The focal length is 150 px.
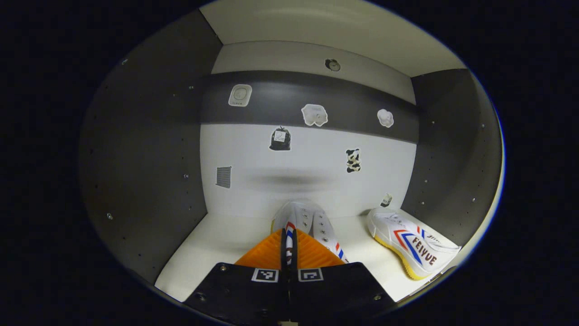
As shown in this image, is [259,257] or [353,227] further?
[353,227]

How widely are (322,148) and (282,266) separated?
191mm

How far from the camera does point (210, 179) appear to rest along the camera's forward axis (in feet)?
0.726

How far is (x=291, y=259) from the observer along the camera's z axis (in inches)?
3.28

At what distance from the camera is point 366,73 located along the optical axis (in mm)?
197

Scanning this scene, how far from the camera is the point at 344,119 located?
0.701 ft

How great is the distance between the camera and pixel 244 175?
22.1 centimetres

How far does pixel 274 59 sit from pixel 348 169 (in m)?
0.252

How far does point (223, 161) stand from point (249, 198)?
3.23 inches

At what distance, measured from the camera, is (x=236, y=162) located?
21.4 centimetres

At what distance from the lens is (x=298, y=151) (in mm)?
218

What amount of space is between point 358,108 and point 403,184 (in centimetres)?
23.4

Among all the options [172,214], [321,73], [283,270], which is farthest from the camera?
[321,73]

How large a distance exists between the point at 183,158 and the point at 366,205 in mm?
348

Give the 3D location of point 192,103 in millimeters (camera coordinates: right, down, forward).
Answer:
(-149, -104, 166)

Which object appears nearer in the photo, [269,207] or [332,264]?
[332,264]

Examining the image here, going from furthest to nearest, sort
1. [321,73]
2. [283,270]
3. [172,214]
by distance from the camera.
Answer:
1. [321,73]
2. [172,214]
3. [283,270]

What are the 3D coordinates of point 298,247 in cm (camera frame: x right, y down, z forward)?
(0.8, 7.8, 10.0)

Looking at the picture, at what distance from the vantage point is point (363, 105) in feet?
0.692

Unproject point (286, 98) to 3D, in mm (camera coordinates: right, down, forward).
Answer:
(-5, -114, 202)

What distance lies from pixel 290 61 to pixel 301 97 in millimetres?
84

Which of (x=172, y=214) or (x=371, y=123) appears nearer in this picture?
(x=172, y=214)

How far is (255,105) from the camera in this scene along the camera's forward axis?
0.660ft
